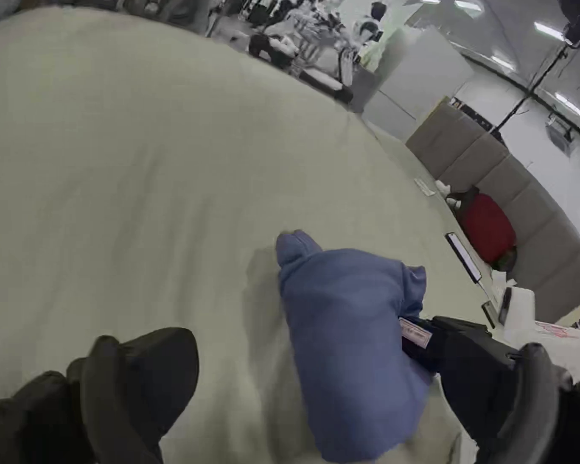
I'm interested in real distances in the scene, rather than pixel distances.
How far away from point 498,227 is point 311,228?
29.43 inches

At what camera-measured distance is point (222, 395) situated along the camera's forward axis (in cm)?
13.0

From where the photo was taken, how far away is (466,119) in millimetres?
826

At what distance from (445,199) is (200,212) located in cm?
88.0

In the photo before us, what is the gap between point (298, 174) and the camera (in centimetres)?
34.8

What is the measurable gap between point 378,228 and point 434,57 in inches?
131.02

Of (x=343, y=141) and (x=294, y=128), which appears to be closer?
(x=294, y=128)

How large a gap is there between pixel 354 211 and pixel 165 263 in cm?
28.4

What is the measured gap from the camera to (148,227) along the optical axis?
0.177 meters

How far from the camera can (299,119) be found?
51.4 centimetres

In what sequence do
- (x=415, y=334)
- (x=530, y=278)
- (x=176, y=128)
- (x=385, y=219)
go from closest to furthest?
(x=415, y=334), (x=176, y=128), (x=385, y=219), (x=530, y=278)

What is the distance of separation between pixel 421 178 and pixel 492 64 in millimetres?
8117

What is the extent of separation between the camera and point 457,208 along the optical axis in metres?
0.720

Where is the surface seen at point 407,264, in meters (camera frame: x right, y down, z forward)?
(0.185, 0.053, 0.351)

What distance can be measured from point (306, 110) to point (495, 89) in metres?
7.733

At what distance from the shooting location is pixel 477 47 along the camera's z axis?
4.217 metres

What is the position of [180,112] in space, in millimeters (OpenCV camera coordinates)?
(-160, -167, 298)

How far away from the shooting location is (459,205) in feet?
2.333

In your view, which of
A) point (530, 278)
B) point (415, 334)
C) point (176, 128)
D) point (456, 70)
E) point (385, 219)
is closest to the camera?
point (415, 334)

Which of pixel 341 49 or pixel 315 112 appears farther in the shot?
pixel 341 49

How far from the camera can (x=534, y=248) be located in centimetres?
54.1

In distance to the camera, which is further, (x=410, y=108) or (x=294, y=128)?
(x=410, y=108)

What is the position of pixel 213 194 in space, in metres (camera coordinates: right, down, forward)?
(-0.078, -0.038, 0.238)
